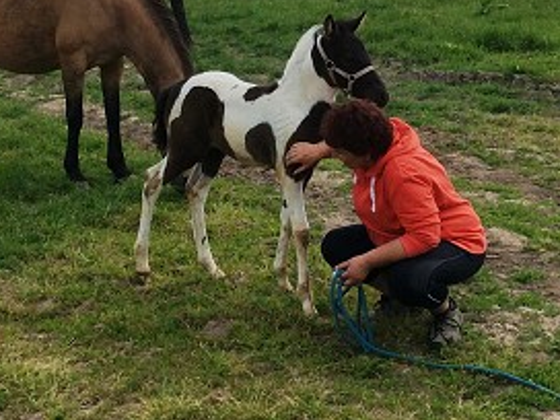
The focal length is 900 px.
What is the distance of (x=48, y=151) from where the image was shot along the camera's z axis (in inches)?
307

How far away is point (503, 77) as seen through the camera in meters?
11.2

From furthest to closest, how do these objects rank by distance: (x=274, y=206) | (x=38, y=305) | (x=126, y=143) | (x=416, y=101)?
1. (x=416, y=101)
2. (x=126, y=143)
3. (x=274, y=206)
4. (x=38, y=305)

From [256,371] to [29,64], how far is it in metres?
4.04

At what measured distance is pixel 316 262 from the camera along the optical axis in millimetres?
5434

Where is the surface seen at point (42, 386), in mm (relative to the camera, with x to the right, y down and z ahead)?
(-1067, 785, 4070)

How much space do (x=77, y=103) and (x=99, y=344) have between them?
9.31ft

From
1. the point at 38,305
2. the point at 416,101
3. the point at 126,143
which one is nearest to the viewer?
the point at 38,305

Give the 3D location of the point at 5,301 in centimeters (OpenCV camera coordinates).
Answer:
(-153, 51, 498)

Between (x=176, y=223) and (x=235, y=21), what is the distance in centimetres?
955

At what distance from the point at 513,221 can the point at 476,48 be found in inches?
278

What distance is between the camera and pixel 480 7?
15481 mm

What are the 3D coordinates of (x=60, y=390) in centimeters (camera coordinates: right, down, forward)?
(-98, 80, 407)

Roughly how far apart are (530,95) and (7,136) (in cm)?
582

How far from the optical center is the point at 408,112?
9464 mm

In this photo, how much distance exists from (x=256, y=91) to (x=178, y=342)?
1378 mm

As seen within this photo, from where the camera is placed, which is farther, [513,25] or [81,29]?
[513,25]

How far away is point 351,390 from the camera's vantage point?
4.01m

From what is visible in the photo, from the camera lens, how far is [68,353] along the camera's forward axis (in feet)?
14.5

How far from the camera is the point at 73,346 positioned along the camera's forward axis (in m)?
4.48

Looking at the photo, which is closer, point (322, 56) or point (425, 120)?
point (322, 56)

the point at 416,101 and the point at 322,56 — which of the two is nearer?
the point at 322,56
